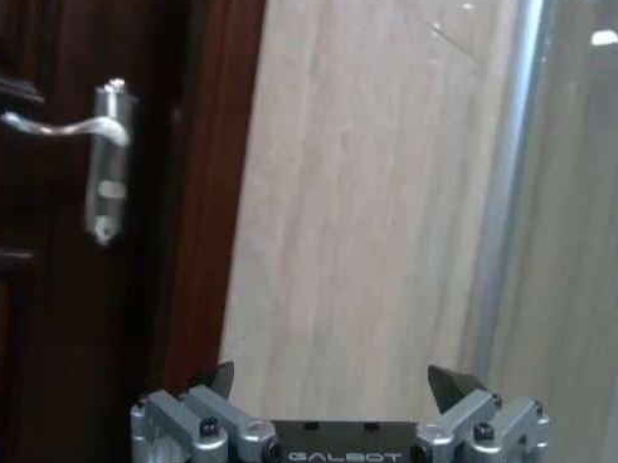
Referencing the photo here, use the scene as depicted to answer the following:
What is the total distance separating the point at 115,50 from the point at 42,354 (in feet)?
0.894

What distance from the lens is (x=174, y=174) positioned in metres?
0.445

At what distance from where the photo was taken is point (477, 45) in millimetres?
675

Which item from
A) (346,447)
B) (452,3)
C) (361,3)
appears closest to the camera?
(346,447)

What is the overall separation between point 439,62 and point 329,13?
0.692 ft

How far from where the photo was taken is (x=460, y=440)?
0.131 m

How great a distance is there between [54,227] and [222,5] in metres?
0.262

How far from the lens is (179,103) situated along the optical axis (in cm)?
45.2

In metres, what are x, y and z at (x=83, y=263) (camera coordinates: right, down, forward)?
(-0.260, 0.028, 0.478)

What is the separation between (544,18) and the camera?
0.711 metres

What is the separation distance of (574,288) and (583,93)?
0.773 ft

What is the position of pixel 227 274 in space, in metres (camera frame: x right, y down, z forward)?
(-0.090, 0.036, 0.460)

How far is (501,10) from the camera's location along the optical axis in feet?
2.301

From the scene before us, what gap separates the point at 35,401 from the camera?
469 mm

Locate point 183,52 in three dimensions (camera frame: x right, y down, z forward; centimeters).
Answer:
(-13.7, -14.7, 45.4)

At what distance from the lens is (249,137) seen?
474mm

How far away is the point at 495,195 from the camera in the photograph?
72.5cm

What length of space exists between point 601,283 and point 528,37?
336mm

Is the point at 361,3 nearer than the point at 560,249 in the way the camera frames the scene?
Yes

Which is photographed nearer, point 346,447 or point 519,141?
point 346,447

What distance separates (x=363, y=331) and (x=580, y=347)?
1.088 feet

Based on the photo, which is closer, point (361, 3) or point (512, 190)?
point (361, 3)

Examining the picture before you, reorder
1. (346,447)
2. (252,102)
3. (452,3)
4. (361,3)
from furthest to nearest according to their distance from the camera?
(452,3)
(361,3)
(252,102)
(346,447)
